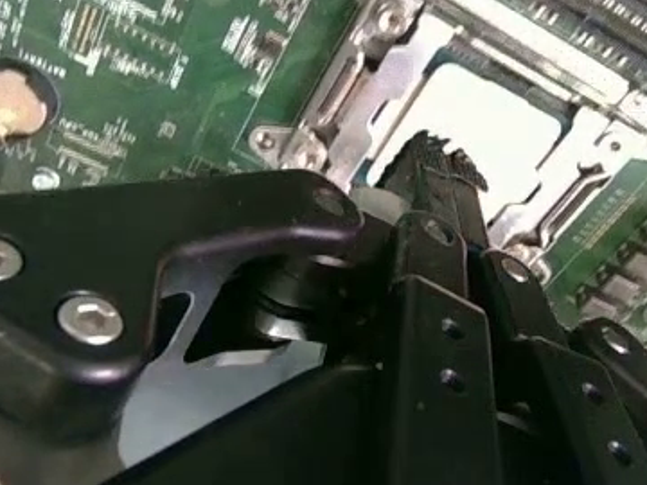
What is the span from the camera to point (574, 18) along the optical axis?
0.560 ft

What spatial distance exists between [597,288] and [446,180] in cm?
9.8

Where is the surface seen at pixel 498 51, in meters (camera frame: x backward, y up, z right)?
(-0.177, 0.049, 0.044)

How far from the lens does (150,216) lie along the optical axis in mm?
89

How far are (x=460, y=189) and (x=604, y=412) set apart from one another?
66mm

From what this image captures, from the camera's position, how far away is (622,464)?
0.081m

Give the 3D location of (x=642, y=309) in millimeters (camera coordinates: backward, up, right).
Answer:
(-226, -22, 104)

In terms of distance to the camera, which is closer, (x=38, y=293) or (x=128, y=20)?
(x=38, y=293)

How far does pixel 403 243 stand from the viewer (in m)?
0.115

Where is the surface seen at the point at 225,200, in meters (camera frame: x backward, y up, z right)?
(-0.098, 0.006, -0.013)

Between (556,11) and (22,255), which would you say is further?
(556,11)

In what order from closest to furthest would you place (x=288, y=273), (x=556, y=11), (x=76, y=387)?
(x=76, y=387)
(x=288, y=273)
(x=556, y=11)

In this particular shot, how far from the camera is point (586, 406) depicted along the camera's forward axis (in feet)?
0.286

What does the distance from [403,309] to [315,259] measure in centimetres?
2.1

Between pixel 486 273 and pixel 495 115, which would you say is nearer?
pixel 486 273

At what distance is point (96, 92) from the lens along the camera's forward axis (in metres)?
0.201

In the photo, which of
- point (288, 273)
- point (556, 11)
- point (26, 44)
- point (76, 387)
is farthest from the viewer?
point (26, 44)

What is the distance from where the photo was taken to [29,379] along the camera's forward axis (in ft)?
0.220

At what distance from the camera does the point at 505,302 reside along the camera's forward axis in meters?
0.112

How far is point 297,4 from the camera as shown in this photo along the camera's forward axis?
0.589ft

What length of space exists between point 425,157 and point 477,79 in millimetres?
41

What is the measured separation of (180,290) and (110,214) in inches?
0.49

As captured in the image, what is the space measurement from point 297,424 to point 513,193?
13.8 centimetres
